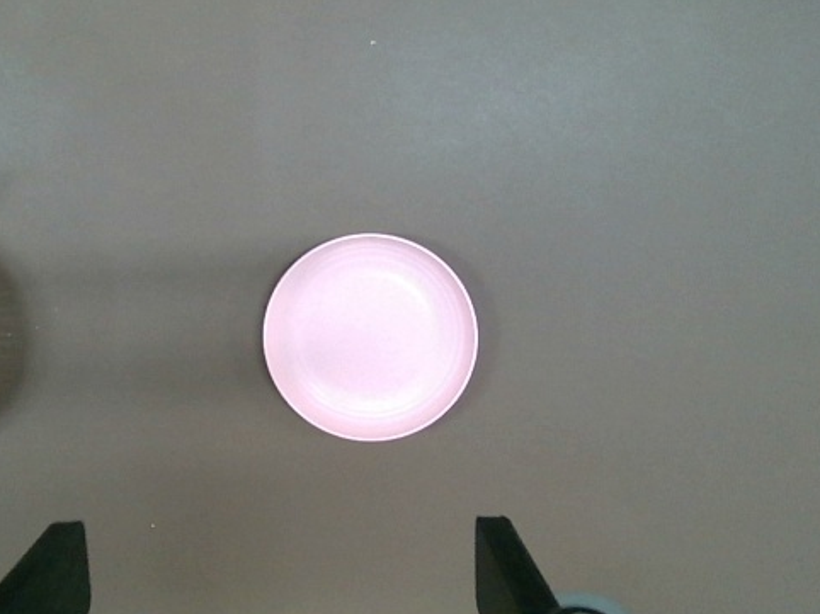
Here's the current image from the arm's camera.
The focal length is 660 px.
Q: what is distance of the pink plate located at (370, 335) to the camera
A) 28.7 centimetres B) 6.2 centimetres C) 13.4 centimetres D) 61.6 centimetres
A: D)
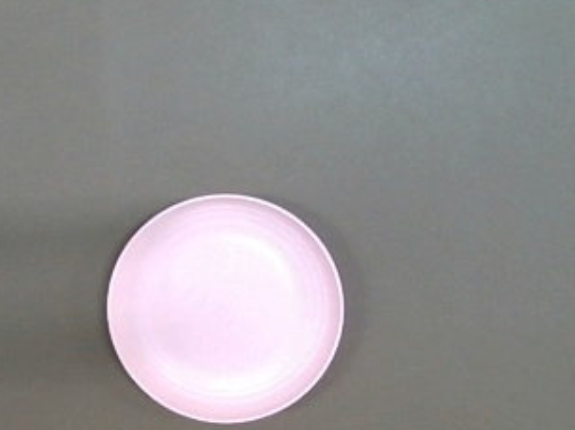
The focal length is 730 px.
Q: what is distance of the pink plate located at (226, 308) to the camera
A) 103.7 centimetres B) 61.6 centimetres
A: B)
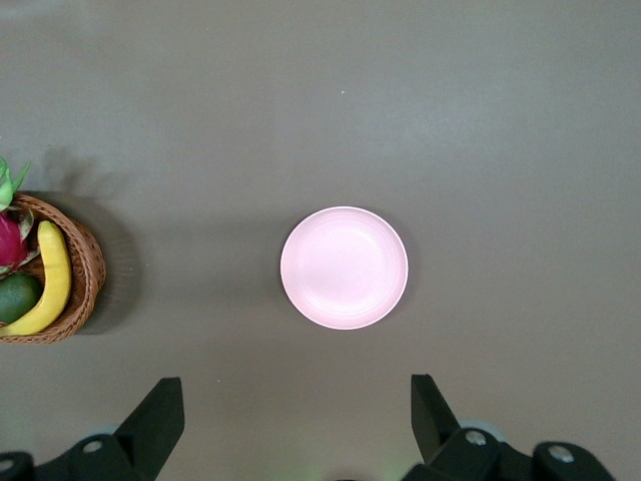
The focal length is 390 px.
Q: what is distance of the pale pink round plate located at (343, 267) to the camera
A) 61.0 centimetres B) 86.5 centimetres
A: A)
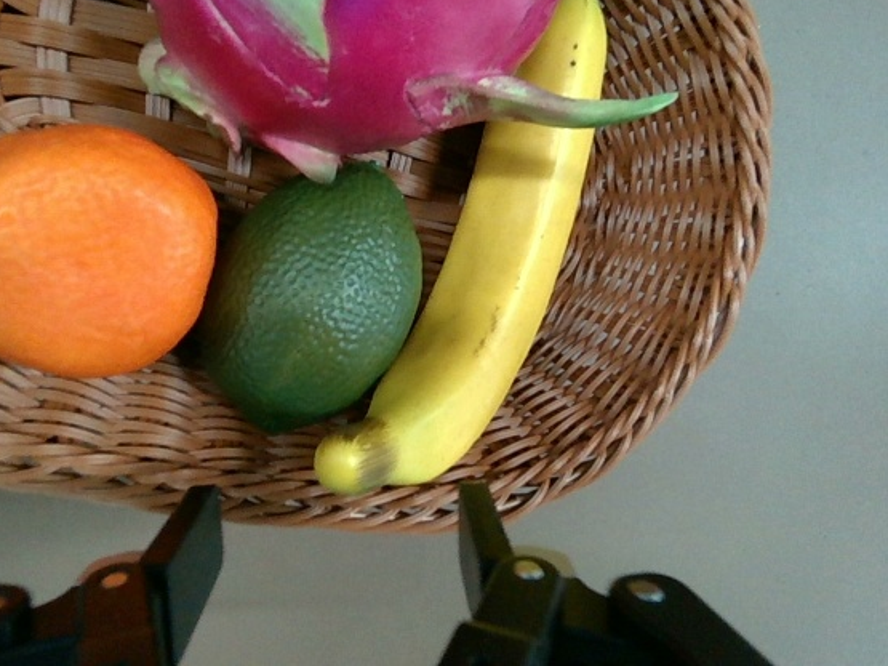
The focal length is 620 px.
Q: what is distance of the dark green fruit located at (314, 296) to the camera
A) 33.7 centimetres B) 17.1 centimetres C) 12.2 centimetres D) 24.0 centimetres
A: B)
